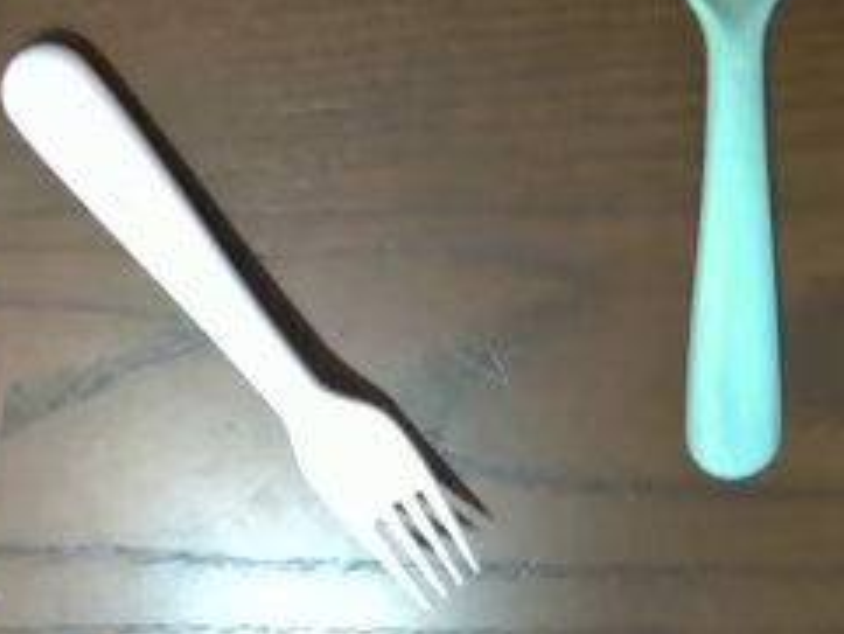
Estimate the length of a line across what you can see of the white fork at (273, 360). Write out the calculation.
Real span ≈ 16.4 cm
Edges: (14, 58), (461, 579)
Apparent span = √((461 - 14)² + (579 - 58)²) = 686 px
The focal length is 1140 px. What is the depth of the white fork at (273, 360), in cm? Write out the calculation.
Depth = focal length × real span / apparent span = 1140 × 16.4 / 686 = 27.3 cm
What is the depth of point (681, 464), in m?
0.278
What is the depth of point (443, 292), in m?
0.271
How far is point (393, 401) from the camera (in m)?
0.277
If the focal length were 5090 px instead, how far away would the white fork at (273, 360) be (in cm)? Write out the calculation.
Depth = focal length × real span / apparent span = 5090 × 16.4 / 686 = 121.7 cm
